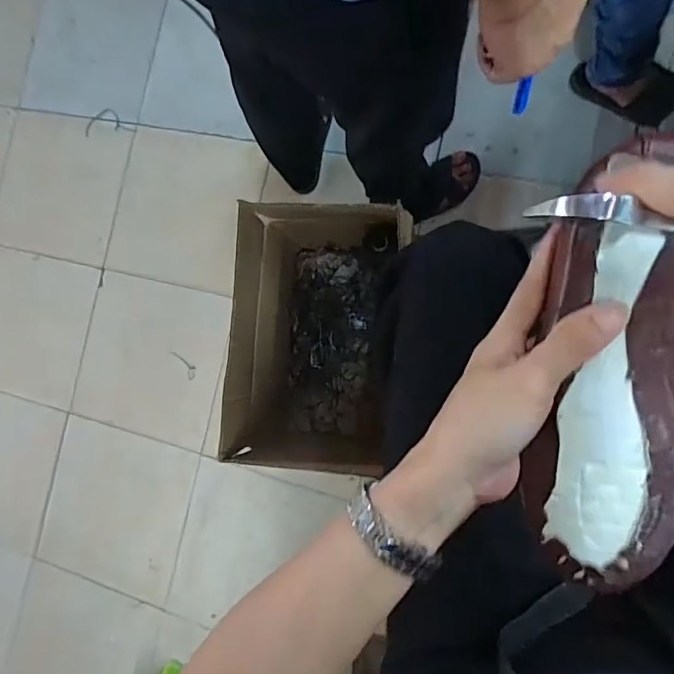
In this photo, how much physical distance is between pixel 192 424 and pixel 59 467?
0.43 meters

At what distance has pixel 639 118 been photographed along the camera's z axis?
108.4 centimetres

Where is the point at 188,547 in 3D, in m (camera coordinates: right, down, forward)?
(-0.381, 0.535, 1.263)

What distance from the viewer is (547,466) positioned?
0.27 meters

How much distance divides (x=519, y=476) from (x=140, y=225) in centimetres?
129.3

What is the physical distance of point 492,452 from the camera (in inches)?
10.01

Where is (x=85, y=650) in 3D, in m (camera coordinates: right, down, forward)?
(-0.675, 0.838, 1.318)

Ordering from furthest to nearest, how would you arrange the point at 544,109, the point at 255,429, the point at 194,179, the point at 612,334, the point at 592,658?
the point at 194,179
the point at 544,109
the point at 255,429
the point at 592,658
the point at 612,334

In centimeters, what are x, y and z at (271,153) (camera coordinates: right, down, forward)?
(-13.7, -38.3, 103.0)

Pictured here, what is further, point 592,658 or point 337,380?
point 337,380

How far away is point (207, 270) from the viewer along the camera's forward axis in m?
1.35

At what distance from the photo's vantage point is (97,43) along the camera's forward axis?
4.354 feet

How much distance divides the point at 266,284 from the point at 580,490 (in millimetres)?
821

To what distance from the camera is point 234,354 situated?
2.809 ft

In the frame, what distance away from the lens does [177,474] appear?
1264 millimetres

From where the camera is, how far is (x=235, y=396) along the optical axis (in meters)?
0.88

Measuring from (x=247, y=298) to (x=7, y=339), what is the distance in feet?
2.75

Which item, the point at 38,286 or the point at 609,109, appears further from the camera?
the point at 38,286

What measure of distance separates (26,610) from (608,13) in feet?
6.33

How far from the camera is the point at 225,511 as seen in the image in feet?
4.30

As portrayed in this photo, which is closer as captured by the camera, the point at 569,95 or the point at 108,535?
the point at 569,95

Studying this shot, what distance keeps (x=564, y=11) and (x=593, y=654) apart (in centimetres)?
47.2

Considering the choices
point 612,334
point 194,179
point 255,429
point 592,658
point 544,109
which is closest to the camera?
point 612,334
